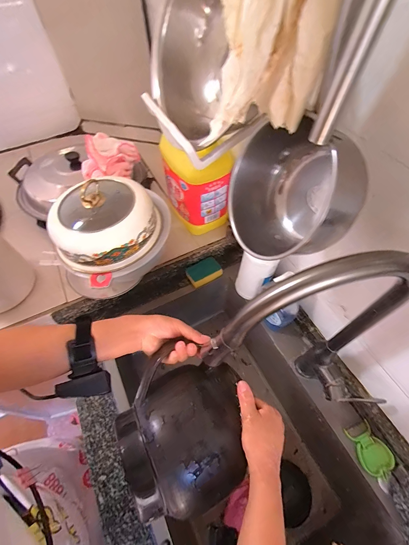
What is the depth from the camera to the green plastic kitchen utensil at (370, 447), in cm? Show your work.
Edges: (345, 429), (386, 480)
True size across the view ~ 12.6 cm
Size in pixels = sqrt((386 - 345)**2 + (480 - 429)**2) = 65 px
Focal length ~ 260 px
Depth = focal length * true size / size in pixels = 260 * 12.6 / 65 = 50.4 cm
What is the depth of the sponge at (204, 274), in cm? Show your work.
Edges: (189, 280), (219, 264)
True size across the view ~ 9.5 cm
Size in pixels = sqrt((219 - 189)**2 + (280 - 264)**2) = 34 px
Depth = focal length * true size / size in pixels = 260 * 9.5 / 34 = 72.6 cm
